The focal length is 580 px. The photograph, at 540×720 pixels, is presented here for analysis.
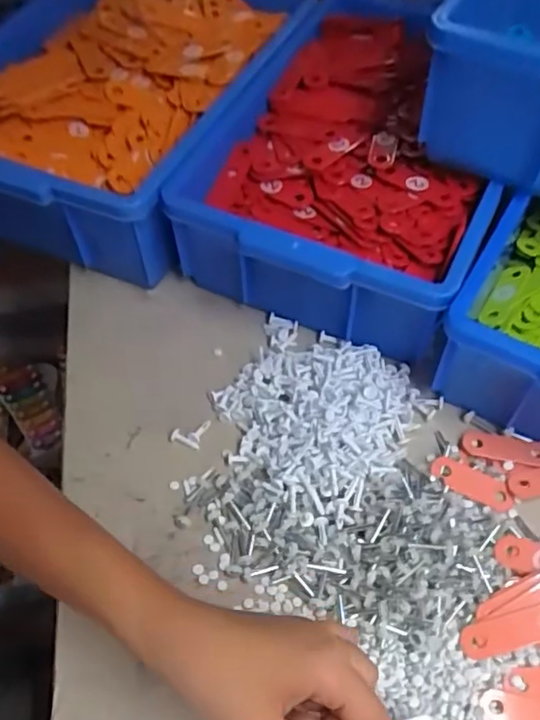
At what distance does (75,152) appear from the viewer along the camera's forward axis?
58.6cm

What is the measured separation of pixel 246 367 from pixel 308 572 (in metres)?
0.18

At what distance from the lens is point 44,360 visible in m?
1.15

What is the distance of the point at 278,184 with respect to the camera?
543 millimetres

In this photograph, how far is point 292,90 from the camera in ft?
1.93

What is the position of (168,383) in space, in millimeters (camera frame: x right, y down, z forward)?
(-84, 26, 499)

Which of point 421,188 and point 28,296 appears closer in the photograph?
point 421,188

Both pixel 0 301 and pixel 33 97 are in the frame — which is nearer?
pixel 33 97

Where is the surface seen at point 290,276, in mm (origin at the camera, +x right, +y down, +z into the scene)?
(17, -57, 474)

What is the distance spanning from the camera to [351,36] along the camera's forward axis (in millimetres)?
635

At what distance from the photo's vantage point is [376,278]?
1.450 feet

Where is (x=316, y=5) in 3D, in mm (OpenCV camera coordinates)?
(49, -329, 658)

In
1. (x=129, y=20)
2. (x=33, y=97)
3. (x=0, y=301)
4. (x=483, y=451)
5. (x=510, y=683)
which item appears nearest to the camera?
(x=510, y=683)

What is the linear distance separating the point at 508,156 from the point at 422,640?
365 mm

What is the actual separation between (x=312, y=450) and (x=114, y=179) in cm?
29.9

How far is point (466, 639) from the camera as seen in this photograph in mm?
353

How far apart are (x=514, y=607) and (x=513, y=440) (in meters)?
0.14

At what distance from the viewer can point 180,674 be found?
266 millimetres

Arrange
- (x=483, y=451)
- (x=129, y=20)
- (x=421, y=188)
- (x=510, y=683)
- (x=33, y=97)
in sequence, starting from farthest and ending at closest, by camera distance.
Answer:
1. (x=129, y=20)
2. (x=33, y=97)
3. (x=421, y=188)
4. (x=483, y=451)
5. (x=510, y=683)

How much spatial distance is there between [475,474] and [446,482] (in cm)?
2.7

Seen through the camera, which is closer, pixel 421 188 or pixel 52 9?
pixel 421 188

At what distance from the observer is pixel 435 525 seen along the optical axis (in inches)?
15.51

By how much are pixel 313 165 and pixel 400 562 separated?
0.34 metres
